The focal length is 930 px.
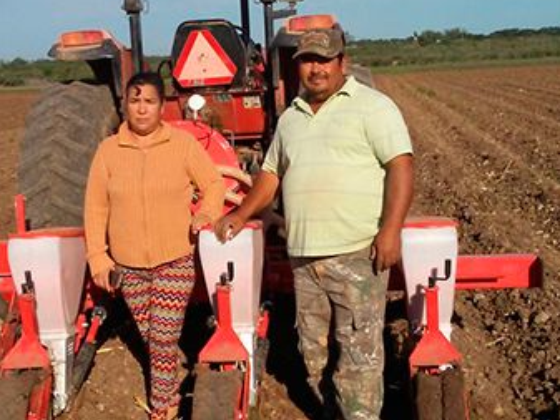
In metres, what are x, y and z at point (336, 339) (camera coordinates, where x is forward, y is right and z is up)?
(3.75, 0.23, -0.52)

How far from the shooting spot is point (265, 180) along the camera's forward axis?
12.6ft

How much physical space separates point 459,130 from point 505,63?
37399 mm

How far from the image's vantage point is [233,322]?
157 inches

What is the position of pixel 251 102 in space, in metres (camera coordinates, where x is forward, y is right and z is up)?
(6.09, -0.19, 0.70)

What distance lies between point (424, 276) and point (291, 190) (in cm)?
72

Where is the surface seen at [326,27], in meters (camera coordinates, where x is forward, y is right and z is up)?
(4.98, 0.25, 0.97)

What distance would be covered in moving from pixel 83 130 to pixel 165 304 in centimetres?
157

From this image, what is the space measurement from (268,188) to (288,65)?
219 cm

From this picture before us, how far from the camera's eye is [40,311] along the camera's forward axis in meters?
4.00

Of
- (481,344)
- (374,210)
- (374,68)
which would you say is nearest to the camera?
(374,210)

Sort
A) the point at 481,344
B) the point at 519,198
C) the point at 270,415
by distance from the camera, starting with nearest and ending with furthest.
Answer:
the point at 270,415, the point at 481,344, the point at 519,198

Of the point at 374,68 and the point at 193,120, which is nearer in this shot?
the point at 193,120

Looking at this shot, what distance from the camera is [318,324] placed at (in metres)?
3.84

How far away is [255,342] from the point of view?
4007mm

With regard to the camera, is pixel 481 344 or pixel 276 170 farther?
pixel 481 344

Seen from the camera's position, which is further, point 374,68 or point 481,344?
point 374,68

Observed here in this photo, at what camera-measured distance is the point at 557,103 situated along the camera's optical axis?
20282 millimetres

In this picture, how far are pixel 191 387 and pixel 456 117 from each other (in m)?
15.2

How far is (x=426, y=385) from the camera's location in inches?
143

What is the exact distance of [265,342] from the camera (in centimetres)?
418

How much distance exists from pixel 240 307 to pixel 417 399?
0.83m

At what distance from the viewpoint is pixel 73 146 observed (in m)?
5.04
